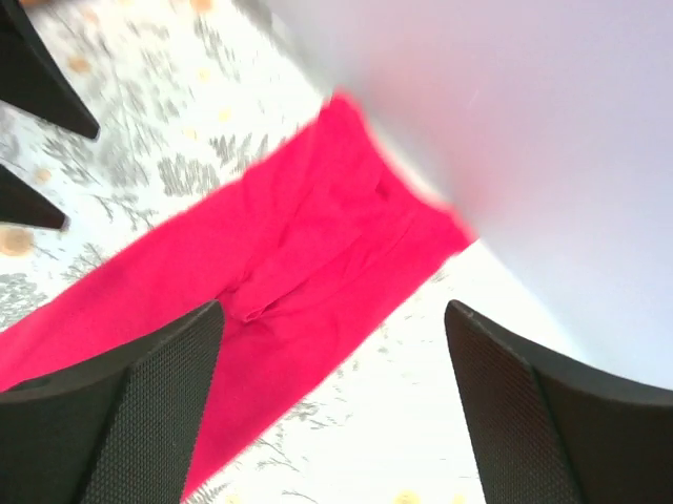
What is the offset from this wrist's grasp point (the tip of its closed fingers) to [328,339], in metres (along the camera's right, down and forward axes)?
(-0.007, 0.063, 0.263)

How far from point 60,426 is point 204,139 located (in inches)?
16.96

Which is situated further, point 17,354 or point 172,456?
point 17,354

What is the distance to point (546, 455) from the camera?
0.077m

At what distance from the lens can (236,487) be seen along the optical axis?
37.0 cm

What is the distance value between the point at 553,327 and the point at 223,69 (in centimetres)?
48.1

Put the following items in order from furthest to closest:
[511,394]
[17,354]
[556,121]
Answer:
[17,354], [556,121], [511,394]

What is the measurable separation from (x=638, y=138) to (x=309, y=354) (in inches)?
12.36

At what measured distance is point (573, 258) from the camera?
380 mm

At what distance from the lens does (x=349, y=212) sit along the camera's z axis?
1.437ft

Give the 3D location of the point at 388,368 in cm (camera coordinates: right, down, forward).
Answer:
(5.3, 11.4, 42.2)

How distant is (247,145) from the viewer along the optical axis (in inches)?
18.04

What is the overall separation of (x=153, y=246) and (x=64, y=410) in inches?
14.62

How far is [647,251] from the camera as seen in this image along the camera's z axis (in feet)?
1.028

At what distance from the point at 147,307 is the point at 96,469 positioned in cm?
34.8

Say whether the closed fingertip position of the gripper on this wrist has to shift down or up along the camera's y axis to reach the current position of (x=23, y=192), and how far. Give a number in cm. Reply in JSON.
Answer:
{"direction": "up", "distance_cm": 5.1}

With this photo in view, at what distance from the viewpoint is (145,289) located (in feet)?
1.295

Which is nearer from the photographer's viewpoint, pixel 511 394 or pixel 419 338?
pixel 511 394

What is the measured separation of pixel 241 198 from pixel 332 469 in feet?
0.927

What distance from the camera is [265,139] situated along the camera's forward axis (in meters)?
0.464

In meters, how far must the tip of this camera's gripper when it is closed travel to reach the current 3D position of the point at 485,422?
0.062

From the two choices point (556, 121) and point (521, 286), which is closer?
point (556, 121)

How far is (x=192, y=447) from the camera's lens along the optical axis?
0.394ft

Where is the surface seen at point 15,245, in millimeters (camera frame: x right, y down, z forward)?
(-307, -11, 390)

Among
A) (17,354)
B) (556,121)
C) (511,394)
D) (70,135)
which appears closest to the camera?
(511,394)

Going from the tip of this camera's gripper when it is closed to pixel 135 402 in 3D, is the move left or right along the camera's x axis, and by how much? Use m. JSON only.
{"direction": "left", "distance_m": 0.041}

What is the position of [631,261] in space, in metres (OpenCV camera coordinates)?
(0.239, 0.004, 0.332)
